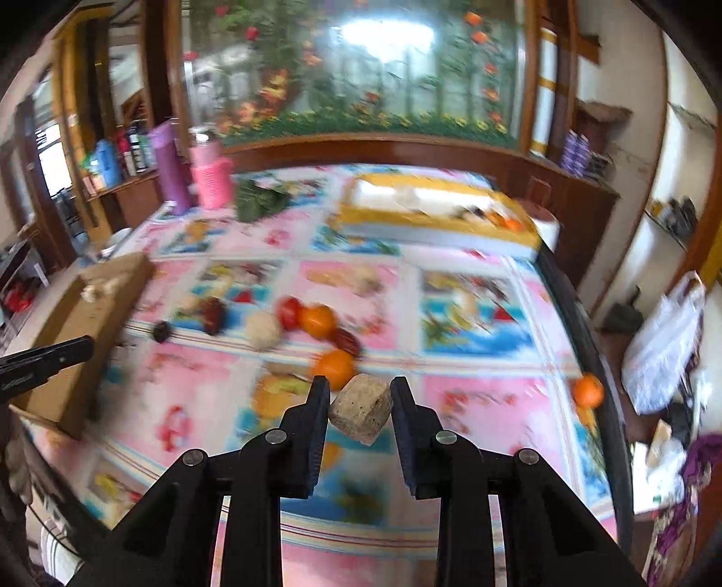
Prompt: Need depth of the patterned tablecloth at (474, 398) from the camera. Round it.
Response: 0.21 meters

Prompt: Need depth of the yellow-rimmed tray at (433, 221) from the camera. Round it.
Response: 0.34 meters

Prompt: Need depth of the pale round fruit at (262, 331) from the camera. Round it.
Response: 0.24 meters

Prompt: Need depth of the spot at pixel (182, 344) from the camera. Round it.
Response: 0.26 meters

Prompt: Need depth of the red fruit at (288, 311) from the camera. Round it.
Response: 0.26 meters

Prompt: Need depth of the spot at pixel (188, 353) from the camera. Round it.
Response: 0.25 meters

